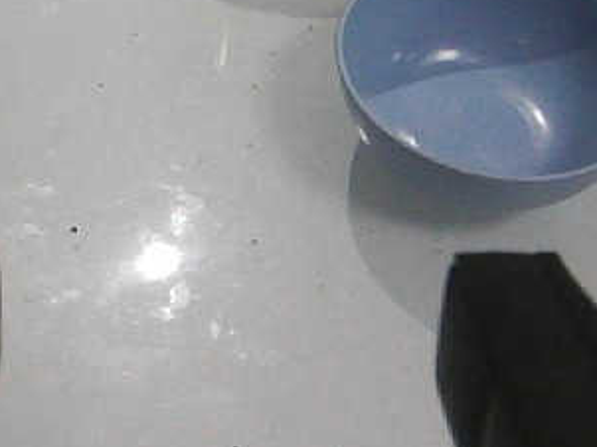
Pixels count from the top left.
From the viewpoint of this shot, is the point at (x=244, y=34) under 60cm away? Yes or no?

Yes

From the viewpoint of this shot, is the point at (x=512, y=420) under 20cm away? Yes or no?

Yes

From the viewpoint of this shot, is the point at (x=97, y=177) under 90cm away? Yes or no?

Yes

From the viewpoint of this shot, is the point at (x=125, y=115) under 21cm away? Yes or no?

No

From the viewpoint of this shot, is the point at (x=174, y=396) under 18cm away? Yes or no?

No

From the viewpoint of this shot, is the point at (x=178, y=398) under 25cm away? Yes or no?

No

